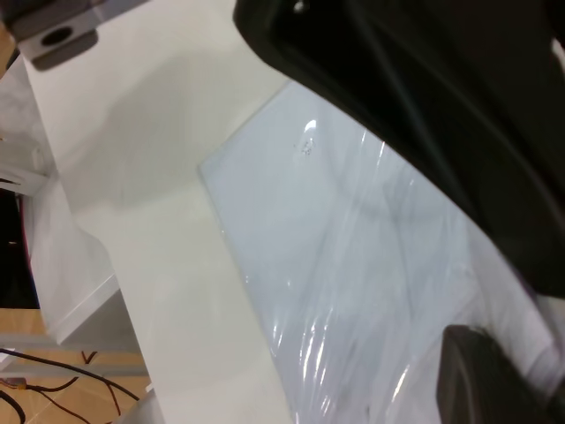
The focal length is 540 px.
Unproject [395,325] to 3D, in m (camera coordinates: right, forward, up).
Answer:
(0.063, 0.285, -0.058)

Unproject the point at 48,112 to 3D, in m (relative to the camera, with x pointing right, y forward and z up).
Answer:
(-0.228, 0.540, 0.104)

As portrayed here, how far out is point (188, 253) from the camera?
38.8 centimetres

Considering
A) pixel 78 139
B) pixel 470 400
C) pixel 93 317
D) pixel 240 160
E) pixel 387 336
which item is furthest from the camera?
pixel 93 317

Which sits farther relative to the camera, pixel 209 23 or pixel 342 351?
pixel 209 23

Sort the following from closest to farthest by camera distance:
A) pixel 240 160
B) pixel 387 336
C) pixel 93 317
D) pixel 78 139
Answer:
pixel 387 336 < pixel 240 160 < pixel 78 139 < pixel 93 317

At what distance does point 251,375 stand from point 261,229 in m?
0.09

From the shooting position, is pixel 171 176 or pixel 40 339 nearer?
pixel 171 176

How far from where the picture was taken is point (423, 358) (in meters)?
0.27

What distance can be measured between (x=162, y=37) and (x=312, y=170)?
20.7cm

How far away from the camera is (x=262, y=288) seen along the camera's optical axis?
0.34 meters

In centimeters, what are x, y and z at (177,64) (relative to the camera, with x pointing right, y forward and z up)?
(-8.1, 43.8, 12.3)

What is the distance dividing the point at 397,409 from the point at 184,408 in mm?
151

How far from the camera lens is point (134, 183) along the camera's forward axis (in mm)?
440

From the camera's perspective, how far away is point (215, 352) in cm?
35.4

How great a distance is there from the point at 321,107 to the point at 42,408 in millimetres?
1547

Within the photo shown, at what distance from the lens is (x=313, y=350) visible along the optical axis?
0.31 m

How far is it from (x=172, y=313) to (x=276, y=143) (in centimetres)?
14.2

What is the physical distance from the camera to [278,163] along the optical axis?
358 mm

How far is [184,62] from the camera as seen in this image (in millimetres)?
434

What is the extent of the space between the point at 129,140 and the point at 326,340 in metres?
0.25

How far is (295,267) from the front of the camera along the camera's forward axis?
1.091 feet

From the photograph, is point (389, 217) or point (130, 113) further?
point (130, 113)
